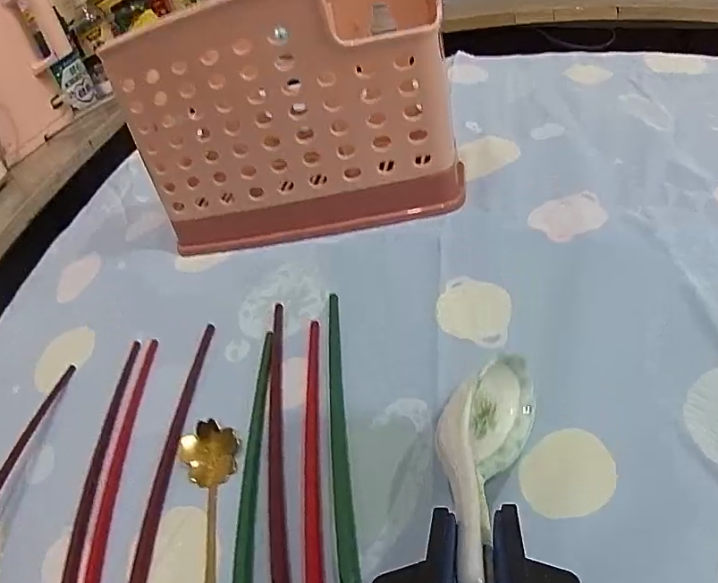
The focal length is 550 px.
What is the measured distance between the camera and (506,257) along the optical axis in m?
0.259

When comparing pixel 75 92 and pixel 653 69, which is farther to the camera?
pixel 75 92

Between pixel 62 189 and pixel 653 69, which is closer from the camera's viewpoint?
pixel 653 69

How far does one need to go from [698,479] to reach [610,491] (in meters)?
0.032

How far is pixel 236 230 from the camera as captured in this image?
0.330 meters

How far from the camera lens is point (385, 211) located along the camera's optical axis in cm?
30.9

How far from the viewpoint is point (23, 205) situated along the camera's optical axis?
469mm

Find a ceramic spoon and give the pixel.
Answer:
[485,440]

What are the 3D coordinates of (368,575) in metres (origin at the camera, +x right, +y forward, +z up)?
(0.000, 0.165, -0.092)

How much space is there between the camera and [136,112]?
29.2 centimetres

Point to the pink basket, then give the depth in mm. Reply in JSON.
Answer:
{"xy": [286, 128], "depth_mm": 282}

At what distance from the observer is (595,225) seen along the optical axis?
0.261 metres

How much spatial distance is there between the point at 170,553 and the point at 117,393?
10.7 centimetres

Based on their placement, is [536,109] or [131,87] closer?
[131,87]

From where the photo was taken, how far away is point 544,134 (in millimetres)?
346

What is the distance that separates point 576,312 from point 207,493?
171mm

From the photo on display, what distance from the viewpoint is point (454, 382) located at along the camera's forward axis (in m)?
0.212

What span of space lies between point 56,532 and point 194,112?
0.730 feet

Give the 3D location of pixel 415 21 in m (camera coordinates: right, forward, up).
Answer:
(0.024, 0.291, 0.156)
